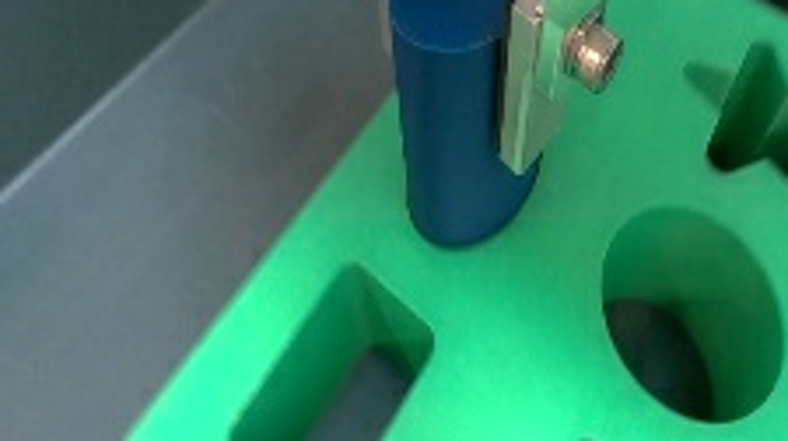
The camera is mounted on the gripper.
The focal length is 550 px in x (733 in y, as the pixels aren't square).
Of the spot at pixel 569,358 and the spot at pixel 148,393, the spot at pixel 569,358 is higher.
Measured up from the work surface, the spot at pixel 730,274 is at 3.6 centimetres.
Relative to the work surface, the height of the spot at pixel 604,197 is 4.9 centimetres.
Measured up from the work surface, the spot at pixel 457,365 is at 4.9 centimetres.
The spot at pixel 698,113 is 4.9 centimetres above the work surface.
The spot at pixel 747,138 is 1.9 centimetres above the work surface.
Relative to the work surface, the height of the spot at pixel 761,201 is 4.9 centimetres.
